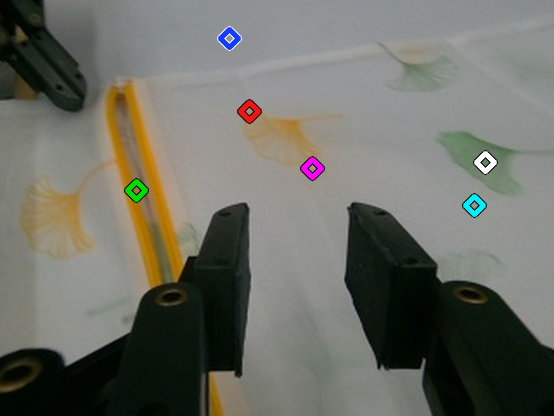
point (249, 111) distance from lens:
224 millimetres
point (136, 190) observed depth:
188 millimetres
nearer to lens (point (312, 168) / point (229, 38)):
point (312, 168)
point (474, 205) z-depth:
199 millimetres
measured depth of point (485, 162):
216 millimetres
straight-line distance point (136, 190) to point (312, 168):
93 millimetres
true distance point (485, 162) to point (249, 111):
138 millimetres
